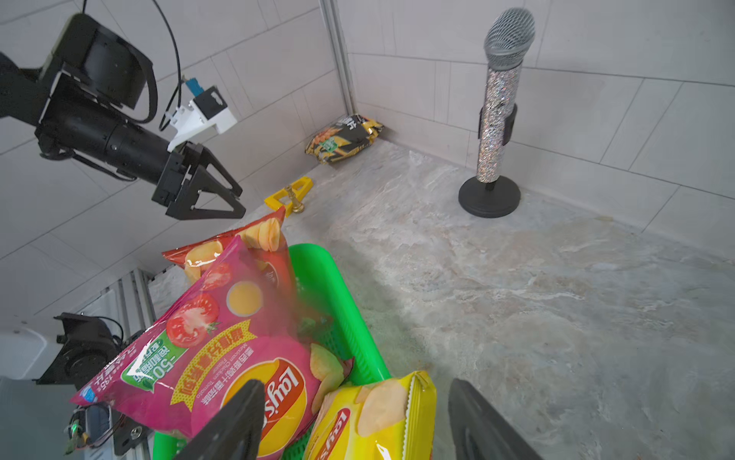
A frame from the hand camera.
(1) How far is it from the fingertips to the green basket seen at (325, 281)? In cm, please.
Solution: approx 31.6 cm
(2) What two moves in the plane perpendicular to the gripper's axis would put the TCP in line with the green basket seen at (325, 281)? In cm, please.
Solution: You'd move 5.2 cm to the left and 14.4 cm down.
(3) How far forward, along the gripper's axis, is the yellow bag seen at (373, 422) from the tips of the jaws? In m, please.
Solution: Roughly 0.055 m ahead of the tips.
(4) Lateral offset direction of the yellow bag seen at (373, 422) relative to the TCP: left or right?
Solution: The yellow bag seen at (373, 422)? right.
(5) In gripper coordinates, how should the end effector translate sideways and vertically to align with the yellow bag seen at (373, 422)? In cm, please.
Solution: To center the yellow bag seen at (373, 422) on the tool axis, the gripper moves 1.2 cm to the right and 11.1 cm down.
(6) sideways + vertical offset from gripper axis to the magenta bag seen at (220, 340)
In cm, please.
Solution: The in-plane displacement from the gripper axis to the magenta bag seen at (220, 340) amounts to 14.9 cm to the left and 12.4 cm down.
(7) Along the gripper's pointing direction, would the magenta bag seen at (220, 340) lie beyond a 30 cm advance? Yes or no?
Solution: No.
